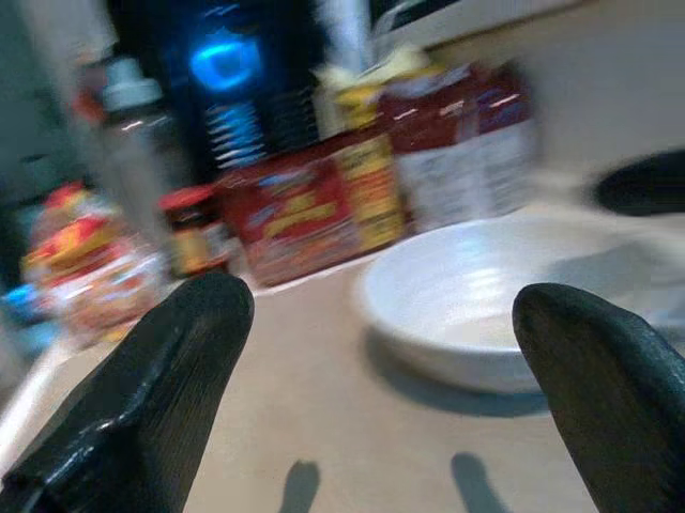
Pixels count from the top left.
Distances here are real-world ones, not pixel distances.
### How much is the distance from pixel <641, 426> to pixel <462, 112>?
44.1 cm

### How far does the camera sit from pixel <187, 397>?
7.0 cm

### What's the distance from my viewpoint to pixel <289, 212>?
44.9 cm

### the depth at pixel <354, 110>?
54.9 cm

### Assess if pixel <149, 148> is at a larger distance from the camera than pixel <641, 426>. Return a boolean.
True

